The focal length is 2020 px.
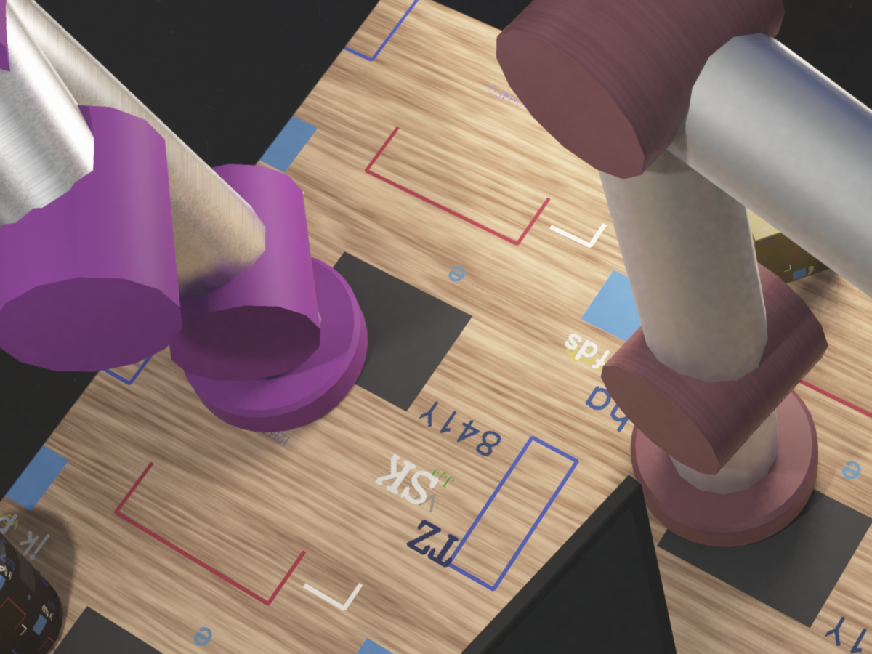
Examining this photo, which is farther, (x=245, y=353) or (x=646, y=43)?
(x=245, y=353)

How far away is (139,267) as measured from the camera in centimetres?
113.8

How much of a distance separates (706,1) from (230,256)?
492 mm

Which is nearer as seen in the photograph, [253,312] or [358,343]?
[253,312]

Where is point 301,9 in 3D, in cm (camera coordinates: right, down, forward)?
(-18.9, -44.8, 284.9)

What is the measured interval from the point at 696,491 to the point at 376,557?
23.9 centimetres

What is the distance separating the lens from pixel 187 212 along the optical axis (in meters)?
1.334

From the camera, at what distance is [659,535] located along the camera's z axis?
1.448 m

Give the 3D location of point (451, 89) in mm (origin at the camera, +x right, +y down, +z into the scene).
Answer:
(13, -195, 1659)

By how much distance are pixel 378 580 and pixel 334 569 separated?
0.113ft

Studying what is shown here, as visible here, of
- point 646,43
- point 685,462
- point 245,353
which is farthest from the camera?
point 245,353

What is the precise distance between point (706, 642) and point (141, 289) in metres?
0.505

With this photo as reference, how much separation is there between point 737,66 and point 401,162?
2.153 feet

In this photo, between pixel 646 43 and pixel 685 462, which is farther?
pixel 685 462

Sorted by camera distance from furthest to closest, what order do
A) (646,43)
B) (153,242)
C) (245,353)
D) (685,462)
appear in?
(245,353), (685,462), (153,242), (646,43)

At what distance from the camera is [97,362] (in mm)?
1203

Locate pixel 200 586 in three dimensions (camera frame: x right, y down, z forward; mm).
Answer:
(-174, 192, 1491)

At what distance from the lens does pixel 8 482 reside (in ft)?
8.451

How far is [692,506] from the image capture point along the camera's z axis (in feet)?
4.648

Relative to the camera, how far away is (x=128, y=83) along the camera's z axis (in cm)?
284.1

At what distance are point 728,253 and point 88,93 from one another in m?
0.398

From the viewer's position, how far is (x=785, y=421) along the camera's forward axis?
1435mm

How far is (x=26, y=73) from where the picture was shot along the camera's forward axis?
1137mm
